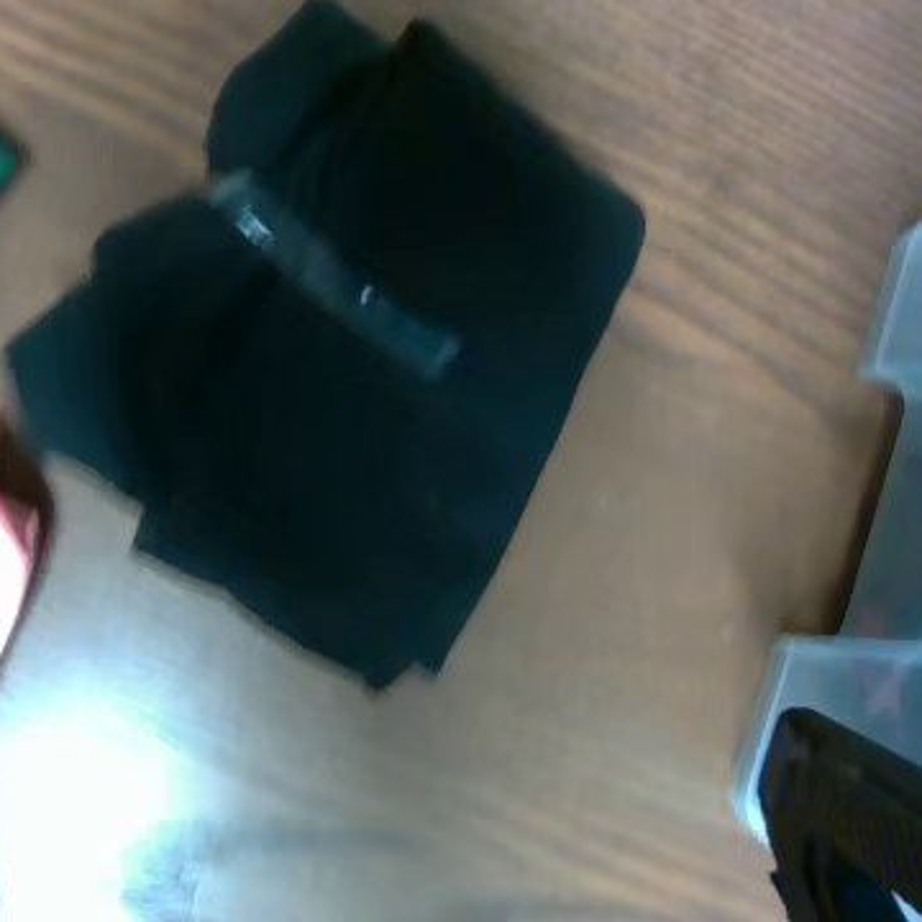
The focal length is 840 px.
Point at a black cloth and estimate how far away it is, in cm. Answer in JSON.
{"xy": [329, 469], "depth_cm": 22.6}
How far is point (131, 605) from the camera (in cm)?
26.4
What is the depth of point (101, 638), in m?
0.262
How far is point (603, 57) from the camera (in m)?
0.300
